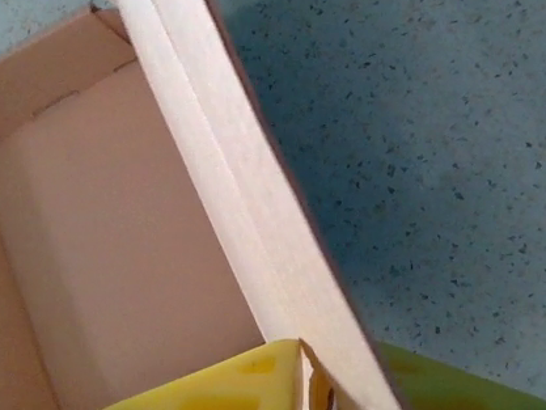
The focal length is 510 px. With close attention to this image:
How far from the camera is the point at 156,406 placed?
0.233 ft

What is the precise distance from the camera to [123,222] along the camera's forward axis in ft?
0.775

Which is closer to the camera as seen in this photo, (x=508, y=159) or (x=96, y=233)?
(x=508, y=159)

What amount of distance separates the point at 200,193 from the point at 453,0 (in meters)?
0.129

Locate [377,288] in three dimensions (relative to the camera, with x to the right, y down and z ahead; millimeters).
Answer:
(42, 34, 205)

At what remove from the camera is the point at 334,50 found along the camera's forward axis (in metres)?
0.210

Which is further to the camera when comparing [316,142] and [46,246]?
[46,246]

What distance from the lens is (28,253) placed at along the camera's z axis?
0.249 meters

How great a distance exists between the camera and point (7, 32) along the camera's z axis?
0.266 meters

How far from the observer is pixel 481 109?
19.1 centimetres

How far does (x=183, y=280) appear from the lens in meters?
0.228

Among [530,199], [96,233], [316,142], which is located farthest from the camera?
[96,233]

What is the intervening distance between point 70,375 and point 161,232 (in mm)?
76

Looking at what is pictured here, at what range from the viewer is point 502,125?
0.618 ft

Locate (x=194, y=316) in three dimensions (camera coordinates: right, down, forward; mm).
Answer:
(-33, 47, 226)

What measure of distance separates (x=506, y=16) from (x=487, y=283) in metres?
0.104

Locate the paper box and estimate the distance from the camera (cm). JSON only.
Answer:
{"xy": [123, 235], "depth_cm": 23.6}
